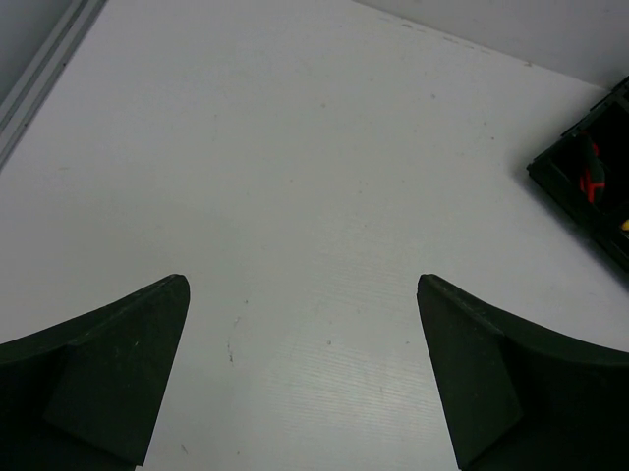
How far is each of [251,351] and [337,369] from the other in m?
0.09

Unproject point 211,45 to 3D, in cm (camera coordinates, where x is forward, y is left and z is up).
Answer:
(50.3, 13.9, 25.8)

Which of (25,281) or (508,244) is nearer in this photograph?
(25,281)

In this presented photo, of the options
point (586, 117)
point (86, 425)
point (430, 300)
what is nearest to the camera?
point (86, 425)

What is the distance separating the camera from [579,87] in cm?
66.2

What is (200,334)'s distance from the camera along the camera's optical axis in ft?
1.17

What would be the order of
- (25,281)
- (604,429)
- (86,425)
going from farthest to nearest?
(25,281)
(86,425)
(604,429)

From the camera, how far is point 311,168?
1.506 ft

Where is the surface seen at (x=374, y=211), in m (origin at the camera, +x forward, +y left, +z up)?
(0.456, -0.069, 0.035)

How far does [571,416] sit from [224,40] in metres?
0.56

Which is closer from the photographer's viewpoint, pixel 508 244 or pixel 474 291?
pixel 474 291

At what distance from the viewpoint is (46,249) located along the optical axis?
1.158 ft

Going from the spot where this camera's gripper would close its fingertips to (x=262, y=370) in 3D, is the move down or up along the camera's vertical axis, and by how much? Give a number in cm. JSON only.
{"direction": "down", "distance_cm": 10.5}

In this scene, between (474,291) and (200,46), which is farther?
(200,46)

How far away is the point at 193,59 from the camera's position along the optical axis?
48.6cm

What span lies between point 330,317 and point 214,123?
0.26 meters

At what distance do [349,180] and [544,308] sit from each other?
284 millimetres

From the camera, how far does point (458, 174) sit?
512 millimetres

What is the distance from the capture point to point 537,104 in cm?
61.6

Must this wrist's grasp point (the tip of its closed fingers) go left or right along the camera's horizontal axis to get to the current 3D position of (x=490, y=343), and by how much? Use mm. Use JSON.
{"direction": "right", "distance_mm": 46}

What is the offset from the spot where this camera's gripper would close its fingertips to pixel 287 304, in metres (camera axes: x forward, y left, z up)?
(0.237, 0.024, -0.048)

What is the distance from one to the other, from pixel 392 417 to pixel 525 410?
32.8 cm

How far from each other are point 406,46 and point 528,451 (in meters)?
0.63

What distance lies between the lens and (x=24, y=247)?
0.35m

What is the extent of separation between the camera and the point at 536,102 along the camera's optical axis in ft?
2.03

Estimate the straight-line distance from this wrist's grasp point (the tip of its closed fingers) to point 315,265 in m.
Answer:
0.26

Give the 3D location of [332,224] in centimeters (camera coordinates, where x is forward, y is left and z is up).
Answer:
(43.5, -1.8, 1.9)
